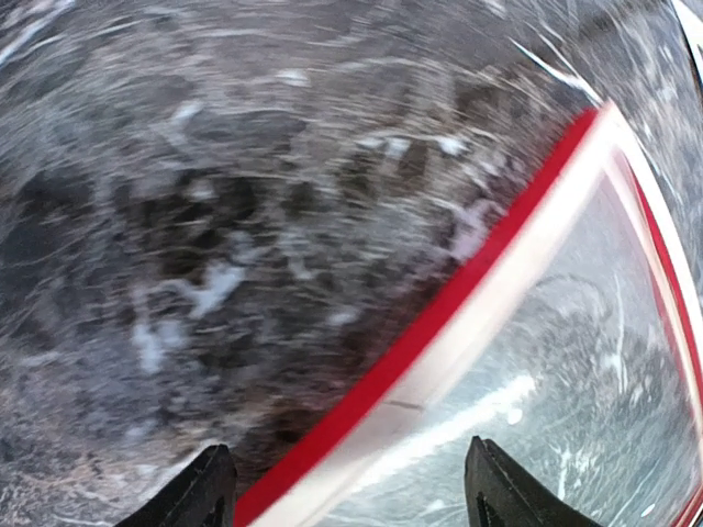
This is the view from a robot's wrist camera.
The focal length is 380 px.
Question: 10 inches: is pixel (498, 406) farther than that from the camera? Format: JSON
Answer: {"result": false}

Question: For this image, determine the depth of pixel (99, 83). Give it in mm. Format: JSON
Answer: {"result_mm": 97}

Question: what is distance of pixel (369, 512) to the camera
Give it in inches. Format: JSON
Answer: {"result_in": 4.9}

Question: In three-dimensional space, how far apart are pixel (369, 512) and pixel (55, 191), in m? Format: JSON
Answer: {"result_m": 0.160}

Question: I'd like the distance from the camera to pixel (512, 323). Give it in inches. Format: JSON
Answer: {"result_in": 5.4}

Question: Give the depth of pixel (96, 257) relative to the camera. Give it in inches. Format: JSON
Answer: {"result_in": 3.9}

